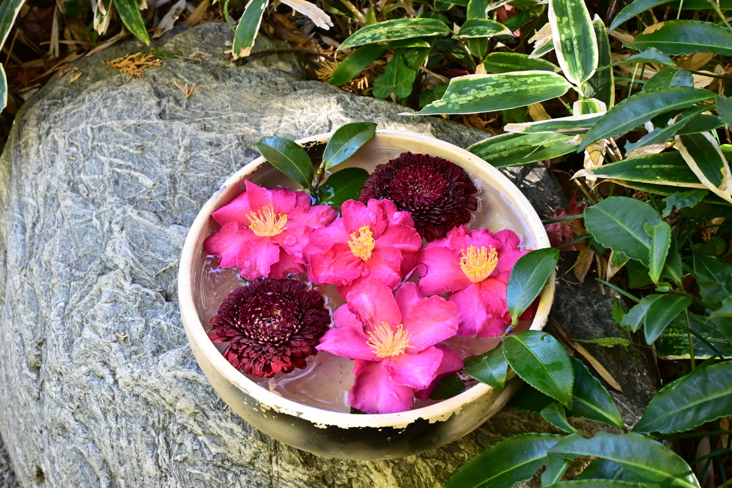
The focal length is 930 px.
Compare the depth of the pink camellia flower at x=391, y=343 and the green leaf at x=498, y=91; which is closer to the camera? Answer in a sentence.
Of the pink camellia flower at x=391, y=343 and the green leaf at x=498, y=91, the one in front from the camera's view is the pink camellia flower.
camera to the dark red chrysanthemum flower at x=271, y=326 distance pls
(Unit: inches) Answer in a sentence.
The camera sees the dark red chrysanthemum flower at x=271, y=326 at a depth of 26.4 in.
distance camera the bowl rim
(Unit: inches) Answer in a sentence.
The distance between the camera and the bowl rim comes out to 24.8 in.
